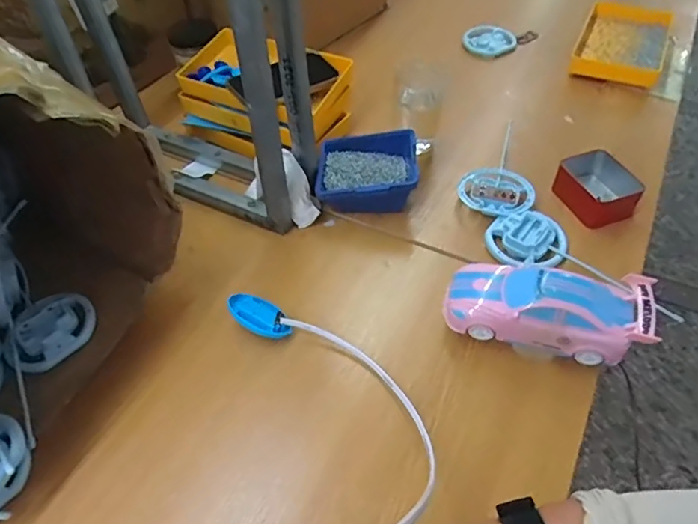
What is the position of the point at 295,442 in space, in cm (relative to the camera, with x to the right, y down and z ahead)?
(-5.6, 19.0, 55.4)

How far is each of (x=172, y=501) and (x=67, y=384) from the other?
181mm

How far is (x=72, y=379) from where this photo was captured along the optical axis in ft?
1.92

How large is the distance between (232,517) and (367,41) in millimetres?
896

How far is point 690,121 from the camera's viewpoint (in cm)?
158.8

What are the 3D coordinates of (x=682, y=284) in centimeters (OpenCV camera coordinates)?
(87.9, 5.8, 140.6)

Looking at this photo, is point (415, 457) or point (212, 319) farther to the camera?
point (212, 319)

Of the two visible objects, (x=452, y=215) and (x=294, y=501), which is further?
(x=452, y=215)

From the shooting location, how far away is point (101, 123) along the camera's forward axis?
0.47m

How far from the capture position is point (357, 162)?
2.450 ft

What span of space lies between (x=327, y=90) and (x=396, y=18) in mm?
378

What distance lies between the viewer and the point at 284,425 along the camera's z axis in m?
0.57

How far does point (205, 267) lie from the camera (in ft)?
2.28

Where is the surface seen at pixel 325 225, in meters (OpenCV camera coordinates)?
(-0.034, -0.050, 0.731)

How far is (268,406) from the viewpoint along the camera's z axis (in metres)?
0.58

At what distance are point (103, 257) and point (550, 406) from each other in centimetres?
55.8

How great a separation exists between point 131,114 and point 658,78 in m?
0.82

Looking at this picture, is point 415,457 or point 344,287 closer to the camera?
point 415,457

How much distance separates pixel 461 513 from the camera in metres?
0.49

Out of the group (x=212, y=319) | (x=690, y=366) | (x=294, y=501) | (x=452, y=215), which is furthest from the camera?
(x=690, y=366)

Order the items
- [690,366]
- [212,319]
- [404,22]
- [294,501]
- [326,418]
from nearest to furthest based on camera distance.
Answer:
[294,501] → [326,418] → [212,319] → [404,22] → [690,366]

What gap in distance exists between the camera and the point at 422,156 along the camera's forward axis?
821 mm

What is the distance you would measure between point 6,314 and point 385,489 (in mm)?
459
